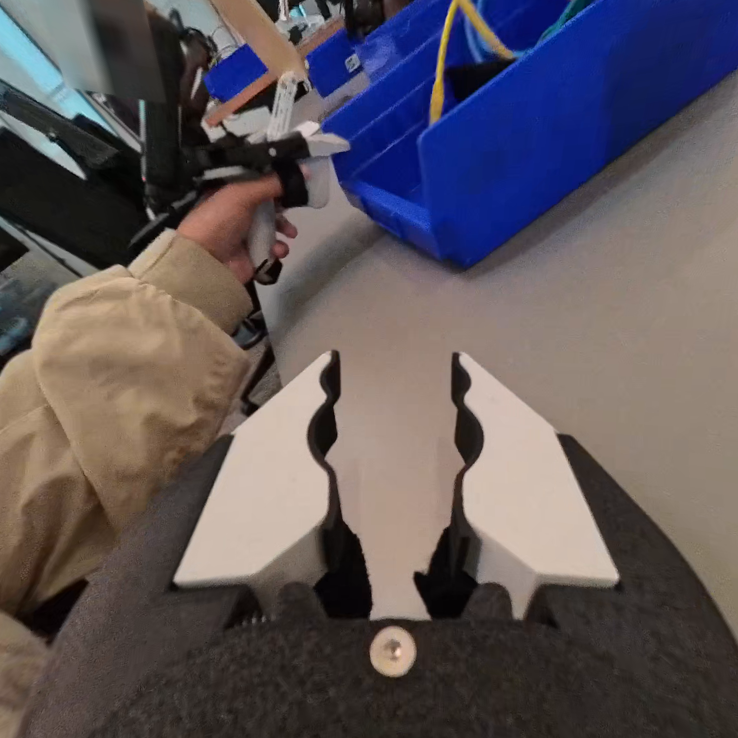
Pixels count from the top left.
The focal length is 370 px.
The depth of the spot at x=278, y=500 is 3.0 inches.
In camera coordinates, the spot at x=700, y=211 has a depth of 8.4 inches.
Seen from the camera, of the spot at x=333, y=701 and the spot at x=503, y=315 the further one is the spot at x=503, y=315.
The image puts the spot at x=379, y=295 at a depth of 13.1 inches.
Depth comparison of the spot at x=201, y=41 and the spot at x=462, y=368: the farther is the spot at x=201, y=41.
